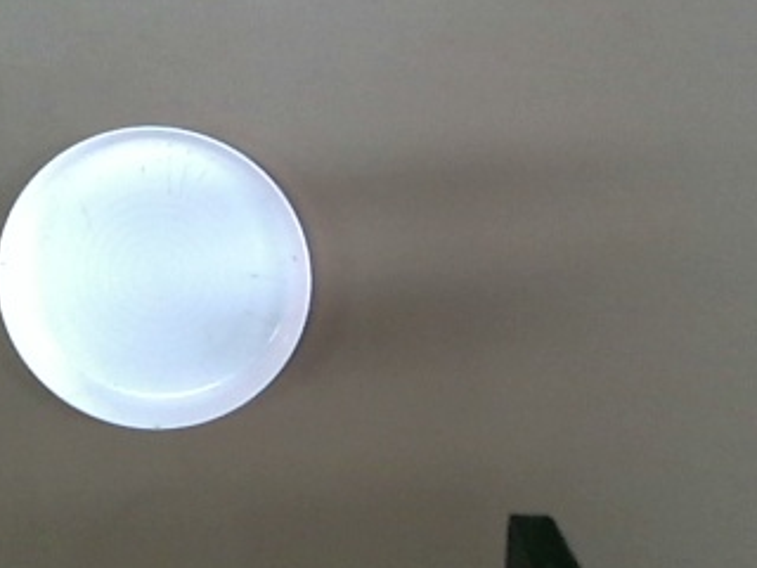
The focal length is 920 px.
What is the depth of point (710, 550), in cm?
60.3
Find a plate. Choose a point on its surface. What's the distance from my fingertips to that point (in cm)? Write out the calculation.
Where the fingertips would meet: pixel (248, 536), depth: about 16.4 cm
Plate: pixel (152, 252), depth: about 55.3 cm
Ahead = object depth - fingertip depth = 55.3 - 16.4 = 38.9 cm
Right of the fingertips: about -8.3 cm
Down from the fingertips: about -3.0 cm
Total distance = sqrt(ahead^2 + right^2 + down^2) = sqrt(38.9^2 + (-8.3)^2 + (-3.0)^2) = 39.9 cm
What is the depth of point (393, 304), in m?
0.565
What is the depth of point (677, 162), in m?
0.555
